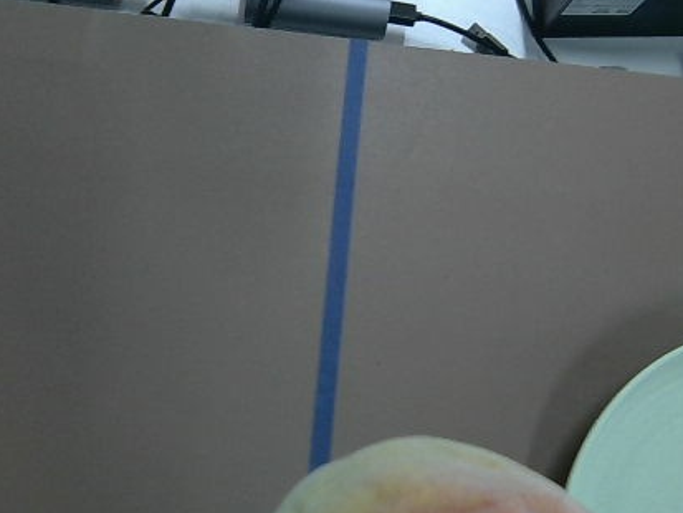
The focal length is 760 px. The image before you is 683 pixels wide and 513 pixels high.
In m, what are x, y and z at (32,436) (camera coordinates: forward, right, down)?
(0.359, -0.143, 0.083)

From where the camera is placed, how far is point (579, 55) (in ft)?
1.786

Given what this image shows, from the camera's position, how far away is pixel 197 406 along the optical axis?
1.216ft

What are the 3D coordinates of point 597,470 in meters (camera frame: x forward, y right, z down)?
(0.376, 0.126, 0.106)

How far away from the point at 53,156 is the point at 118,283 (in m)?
0.072

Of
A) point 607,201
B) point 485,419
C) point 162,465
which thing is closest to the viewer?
point 162,465

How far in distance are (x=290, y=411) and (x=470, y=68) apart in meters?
0.208

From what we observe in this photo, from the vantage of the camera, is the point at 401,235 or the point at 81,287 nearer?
the point at 81,287

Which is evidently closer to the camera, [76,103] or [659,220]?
[76,103]

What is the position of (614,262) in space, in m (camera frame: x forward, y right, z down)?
(0.411, 0.148, 0.003)

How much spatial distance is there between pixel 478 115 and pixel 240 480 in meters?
0.226

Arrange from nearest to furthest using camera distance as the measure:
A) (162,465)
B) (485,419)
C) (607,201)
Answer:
1. (162,465)
2. (485,419)
3. (607,201)

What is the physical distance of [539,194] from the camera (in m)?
0.411

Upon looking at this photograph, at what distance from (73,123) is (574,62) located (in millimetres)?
350

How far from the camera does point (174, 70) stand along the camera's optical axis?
0.395 meters

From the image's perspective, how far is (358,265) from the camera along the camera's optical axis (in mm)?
392

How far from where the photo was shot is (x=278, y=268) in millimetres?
386

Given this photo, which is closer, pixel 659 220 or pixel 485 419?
pixel 485 419

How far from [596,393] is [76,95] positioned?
30.8 centimetres

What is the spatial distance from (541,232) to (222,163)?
0.568ft

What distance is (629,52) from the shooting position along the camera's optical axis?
0.549m

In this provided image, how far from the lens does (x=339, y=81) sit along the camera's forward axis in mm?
406

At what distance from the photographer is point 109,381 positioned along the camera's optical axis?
367 mm
